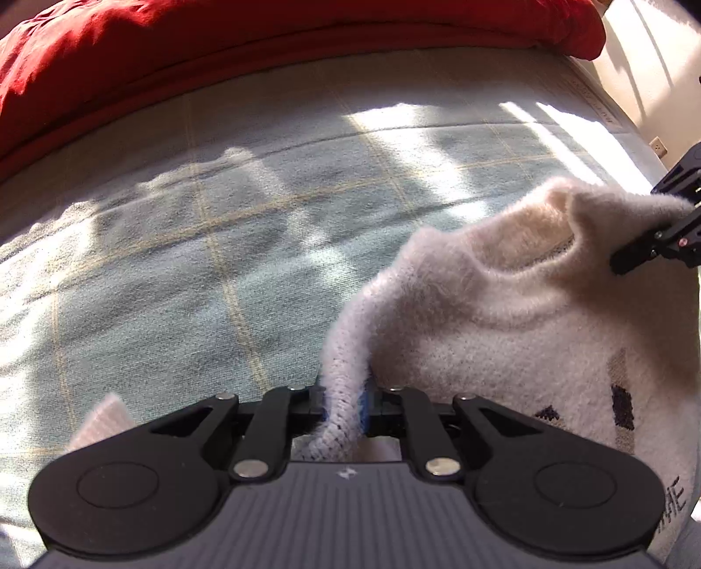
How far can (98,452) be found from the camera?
0.05 meters

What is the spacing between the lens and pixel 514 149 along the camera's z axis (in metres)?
0.30

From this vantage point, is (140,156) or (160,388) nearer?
(160,388)

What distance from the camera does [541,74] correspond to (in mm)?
405

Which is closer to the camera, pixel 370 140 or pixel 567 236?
pixel 567 236

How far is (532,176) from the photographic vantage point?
0.29 metres

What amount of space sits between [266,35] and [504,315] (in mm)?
380

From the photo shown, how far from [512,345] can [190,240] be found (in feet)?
0.77

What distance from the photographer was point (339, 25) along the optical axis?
30.4cm

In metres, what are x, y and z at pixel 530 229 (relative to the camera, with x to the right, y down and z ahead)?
(0.120, -0.043, 0.186)

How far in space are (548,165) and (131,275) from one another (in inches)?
16.94

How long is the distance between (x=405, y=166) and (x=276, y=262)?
0.14 metres

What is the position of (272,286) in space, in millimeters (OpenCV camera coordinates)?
(-52, -6, 222)

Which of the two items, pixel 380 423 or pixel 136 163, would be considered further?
pixel 136 163

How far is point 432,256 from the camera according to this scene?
171 millimetres

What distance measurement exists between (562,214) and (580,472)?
185mm

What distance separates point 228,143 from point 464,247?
226mm

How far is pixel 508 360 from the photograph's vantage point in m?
0.17

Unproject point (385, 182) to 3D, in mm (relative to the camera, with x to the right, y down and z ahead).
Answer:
(33, -96, 264)

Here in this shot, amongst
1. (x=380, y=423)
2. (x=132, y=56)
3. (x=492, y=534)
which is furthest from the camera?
(x=132, y=56)

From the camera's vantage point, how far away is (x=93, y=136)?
25.4 centimetres

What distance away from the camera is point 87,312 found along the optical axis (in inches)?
7.63

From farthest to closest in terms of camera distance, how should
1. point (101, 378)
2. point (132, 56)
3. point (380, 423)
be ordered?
1. point (132, 56)
2. point (101, 378)
3. point (380, 423)
